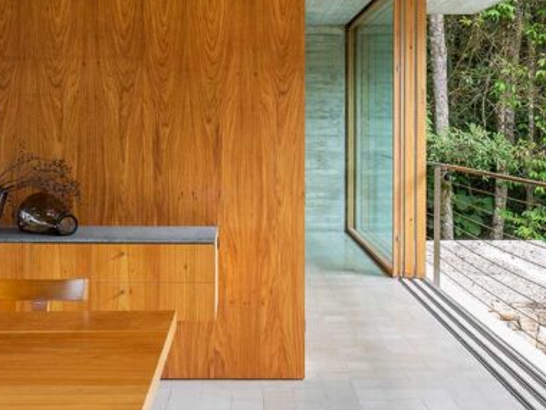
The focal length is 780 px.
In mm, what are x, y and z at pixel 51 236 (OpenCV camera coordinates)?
(-1014, 144, 3511)

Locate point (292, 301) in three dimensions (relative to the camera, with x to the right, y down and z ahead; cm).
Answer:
(9, 49, 404)

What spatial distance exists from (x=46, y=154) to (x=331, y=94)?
604 centimetres

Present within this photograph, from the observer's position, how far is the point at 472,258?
9.12m

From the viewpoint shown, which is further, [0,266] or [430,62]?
[430,62]

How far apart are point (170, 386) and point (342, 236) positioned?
18.1 ft

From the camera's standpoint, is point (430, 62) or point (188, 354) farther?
point (430, 62)

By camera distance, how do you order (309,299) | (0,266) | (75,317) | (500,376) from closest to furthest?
(75,317) → (0,266) → (500,376) → (309,299)

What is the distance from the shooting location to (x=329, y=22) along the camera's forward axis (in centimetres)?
907

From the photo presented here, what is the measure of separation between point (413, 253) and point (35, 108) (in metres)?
3.85

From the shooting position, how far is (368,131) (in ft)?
26.8

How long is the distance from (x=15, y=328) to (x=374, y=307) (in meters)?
3.82

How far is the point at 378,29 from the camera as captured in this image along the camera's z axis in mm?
7487

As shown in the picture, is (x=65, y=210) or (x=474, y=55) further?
(x=474, y=55)

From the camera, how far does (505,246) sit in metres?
8.73

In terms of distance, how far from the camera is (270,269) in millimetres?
4026

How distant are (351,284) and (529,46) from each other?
6764 millimetres

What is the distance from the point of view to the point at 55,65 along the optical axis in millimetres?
3847

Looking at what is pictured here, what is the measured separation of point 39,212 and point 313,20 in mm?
6021

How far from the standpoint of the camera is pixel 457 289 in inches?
243

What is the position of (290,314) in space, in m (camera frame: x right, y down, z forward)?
(0.09, 0.55, 4.04)

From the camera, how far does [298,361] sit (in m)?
4.05

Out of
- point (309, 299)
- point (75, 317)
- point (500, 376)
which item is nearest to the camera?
point (75, 317)
